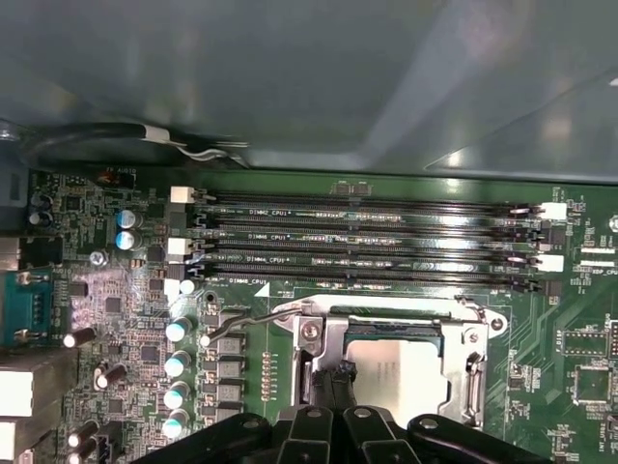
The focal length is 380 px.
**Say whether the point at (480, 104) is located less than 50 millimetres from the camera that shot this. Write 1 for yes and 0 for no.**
0

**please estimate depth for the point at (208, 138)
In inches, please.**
5.3 inches

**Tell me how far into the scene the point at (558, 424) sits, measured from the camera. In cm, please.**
17.2 centimetres

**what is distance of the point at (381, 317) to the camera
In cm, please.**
16.7 centimetres

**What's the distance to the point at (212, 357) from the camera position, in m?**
0.169 metres

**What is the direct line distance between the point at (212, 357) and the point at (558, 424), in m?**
0.159 metres

